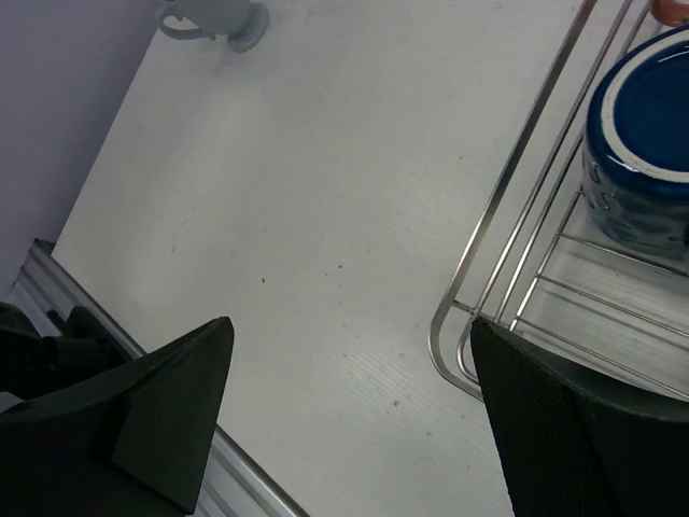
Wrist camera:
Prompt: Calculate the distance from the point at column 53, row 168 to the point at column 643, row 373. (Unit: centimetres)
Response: around 77 cm

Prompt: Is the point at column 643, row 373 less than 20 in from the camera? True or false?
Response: true

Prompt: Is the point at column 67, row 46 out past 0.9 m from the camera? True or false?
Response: false

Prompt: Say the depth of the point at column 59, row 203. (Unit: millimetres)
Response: around 659 mm

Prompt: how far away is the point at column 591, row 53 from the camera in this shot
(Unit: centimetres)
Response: around 30 cm

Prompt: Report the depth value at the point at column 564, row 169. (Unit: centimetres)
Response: around 29 cm

